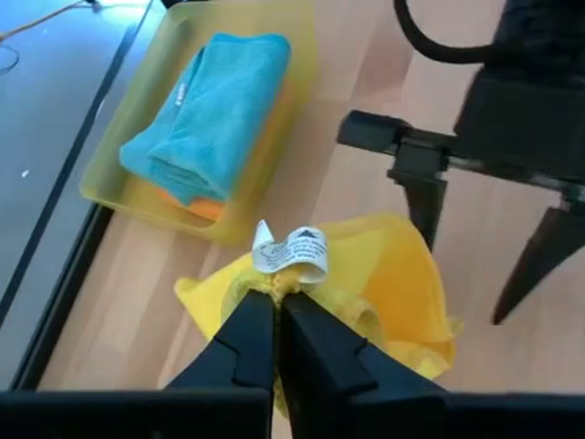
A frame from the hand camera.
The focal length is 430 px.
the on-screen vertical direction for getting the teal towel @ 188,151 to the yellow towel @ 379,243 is down
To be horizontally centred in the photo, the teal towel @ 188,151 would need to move right.
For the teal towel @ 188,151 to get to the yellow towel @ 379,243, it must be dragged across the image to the right.
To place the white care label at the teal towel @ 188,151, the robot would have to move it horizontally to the left in the image.
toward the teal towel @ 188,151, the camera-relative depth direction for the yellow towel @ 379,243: farther
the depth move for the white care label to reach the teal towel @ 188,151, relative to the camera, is farther
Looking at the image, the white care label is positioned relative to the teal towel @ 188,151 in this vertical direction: down.
